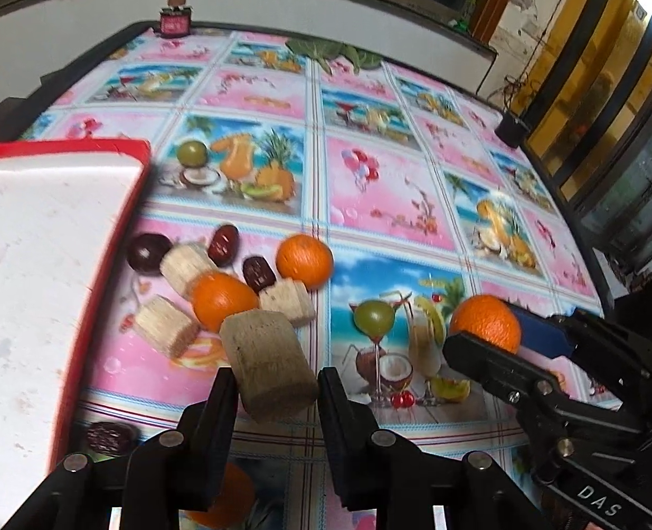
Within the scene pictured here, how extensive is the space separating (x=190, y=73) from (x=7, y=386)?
0.42 m

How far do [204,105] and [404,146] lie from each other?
23.6 cm

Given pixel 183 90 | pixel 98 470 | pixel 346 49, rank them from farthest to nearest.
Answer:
pixel 346 49, pixel 183 90, pixel 98 470

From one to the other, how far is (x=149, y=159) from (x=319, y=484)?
241mm

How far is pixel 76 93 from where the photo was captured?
0.29 metres

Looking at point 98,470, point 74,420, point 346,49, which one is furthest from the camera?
point 346,49

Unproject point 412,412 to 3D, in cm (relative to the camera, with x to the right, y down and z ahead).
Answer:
(5.7, 9.1, 18.6)

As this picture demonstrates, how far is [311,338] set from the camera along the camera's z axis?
0.20 m

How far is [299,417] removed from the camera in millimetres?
164

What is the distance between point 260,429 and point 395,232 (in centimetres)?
19.1

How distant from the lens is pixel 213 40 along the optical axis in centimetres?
45.9

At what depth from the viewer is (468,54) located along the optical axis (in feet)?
3.76

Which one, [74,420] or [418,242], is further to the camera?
[418,242]

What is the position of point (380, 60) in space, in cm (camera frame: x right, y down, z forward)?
(11.9, -39.2, 53.2)

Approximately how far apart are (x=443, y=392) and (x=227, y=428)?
16.4cm

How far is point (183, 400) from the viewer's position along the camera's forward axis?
15.0cm

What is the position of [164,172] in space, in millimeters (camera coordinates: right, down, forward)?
(-132, -81, 241)

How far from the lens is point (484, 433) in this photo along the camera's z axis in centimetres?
19.0

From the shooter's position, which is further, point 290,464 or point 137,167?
point 137,167

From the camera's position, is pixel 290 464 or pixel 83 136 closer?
pixel 290 464

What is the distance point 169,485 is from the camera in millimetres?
56

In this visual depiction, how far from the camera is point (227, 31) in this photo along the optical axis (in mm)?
504

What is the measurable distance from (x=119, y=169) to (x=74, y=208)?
53 mm
